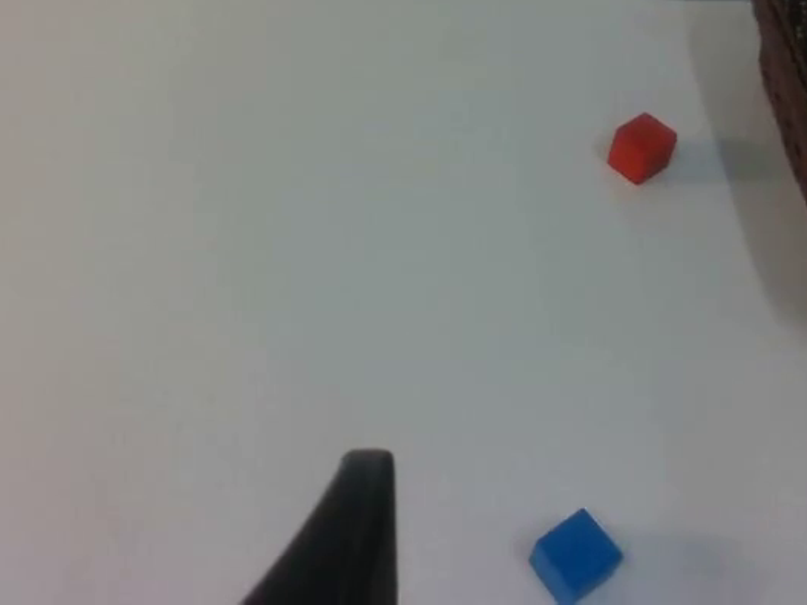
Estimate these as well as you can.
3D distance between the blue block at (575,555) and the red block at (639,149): 25.8 centimeters
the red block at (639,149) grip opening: 4.1 centimeters
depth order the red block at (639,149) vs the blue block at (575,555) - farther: the red block
